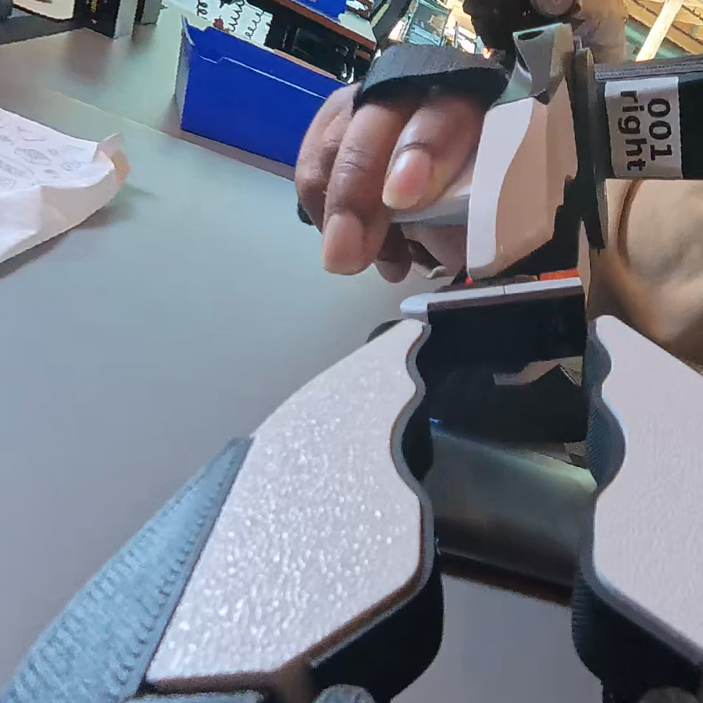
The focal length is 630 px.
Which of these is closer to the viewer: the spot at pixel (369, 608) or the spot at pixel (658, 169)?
the spot at pixel (369, 608)
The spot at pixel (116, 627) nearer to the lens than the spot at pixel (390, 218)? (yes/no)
yes
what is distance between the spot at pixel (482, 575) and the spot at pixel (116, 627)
263 millimetres
